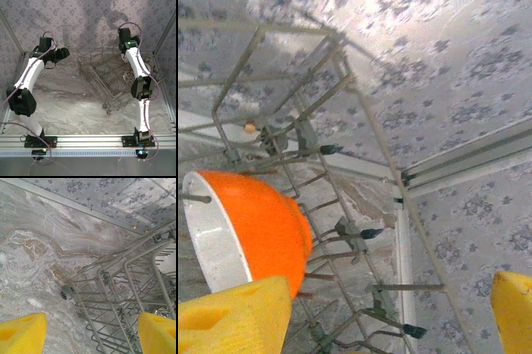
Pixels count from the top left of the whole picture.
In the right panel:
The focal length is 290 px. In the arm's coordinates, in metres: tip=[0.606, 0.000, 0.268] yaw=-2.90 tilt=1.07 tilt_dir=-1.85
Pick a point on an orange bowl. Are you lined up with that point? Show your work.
Orange bowl: pixel (247, 230)
Where the gripper would land, going straight down: (212, 302)
Offset right in the picture: about -0.023 m, ignoring height (the point only appears right of the landing spot because of the viewpoint)
Offset up in the picture: about 0.032 m
Picture right, in the arm's axes = (cos(yaw), sin(yaw)) = (cos(-2.90), sin(-2.90)) = (-0.971, -0.239)
Picture up, in the arm's axes = (-sin(yaw), cos(yaw)) = (0.239, -0.971)
Move = offset right * picture right + offset up * picture up = -0.023 * (-0.971, -0.239) + 0.032 * (0.239, -0.971) = (0.030, -0.026) m
New position = tip + move = (0.606, 0.000) + (0.030, -0.026) = (0.636, -0.026) m
Distance to move = sqrt(0.030^2 + (-0.026)^2) = 0.040 m
Lined up (within 0.02 m)? 0.040 >= 0.02, so no
